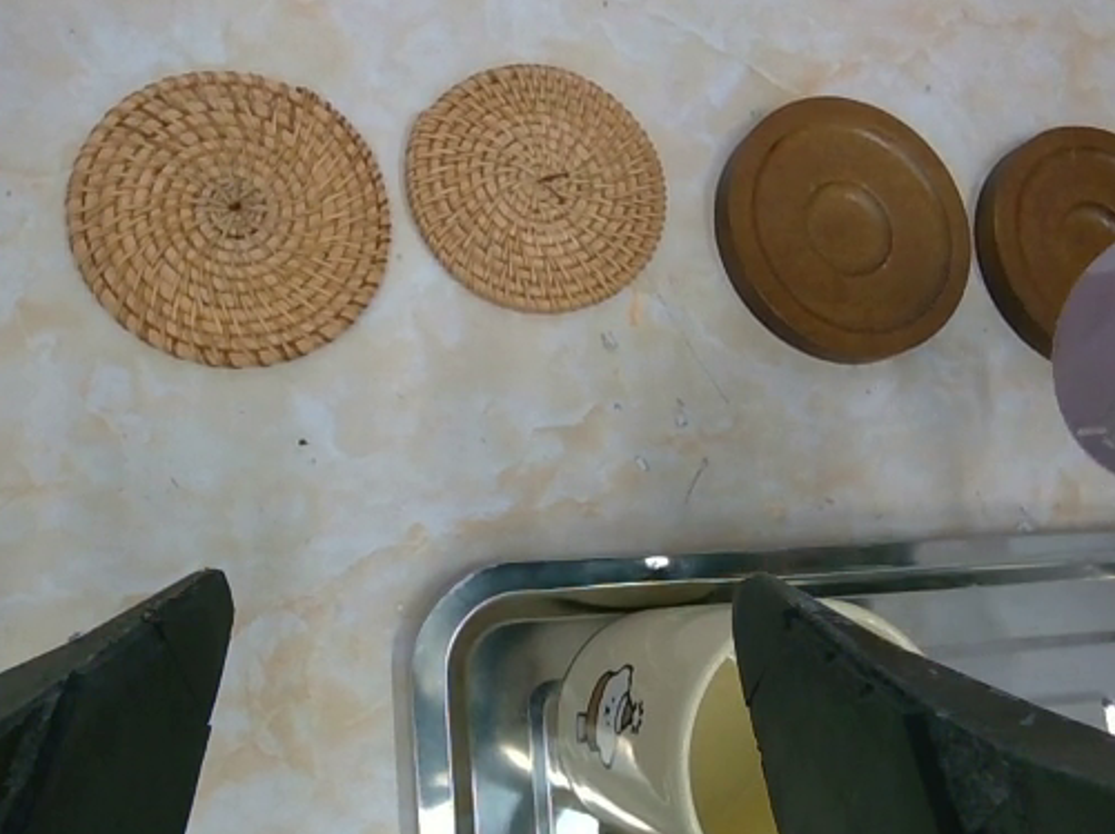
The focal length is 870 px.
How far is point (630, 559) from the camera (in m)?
0.308
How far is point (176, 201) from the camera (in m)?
0.292
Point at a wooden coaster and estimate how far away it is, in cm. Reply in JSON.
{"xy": [844, 230], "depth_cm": 34.5}
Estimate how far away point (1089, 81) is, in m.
0.395
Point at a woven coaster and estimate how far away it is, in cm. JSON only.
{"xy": [225, 207], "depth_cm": 29.5}
